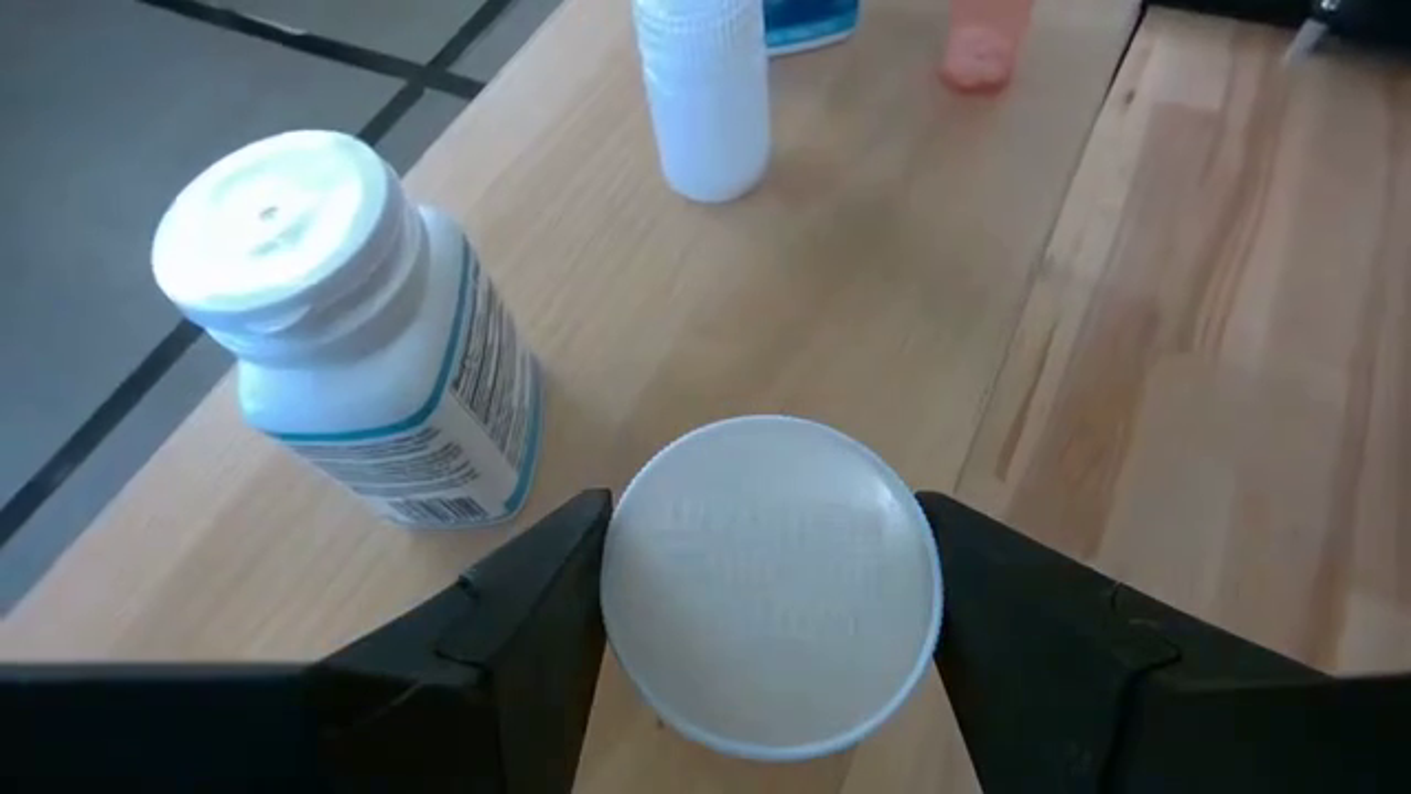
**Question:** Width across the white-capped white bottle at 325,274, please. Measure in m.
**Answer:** 0.051 meters

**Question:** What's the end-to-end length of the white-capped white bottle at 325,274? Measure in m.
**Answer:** 0.089 meters

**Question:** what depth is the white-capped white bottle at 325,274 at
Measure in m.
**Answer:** 0.109 meters

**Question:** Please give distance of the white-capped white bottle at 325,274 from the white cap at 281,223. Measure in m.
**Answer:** 0.015 meters

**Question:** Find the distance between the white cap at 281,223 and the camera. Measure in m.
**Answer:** 0.115 meters

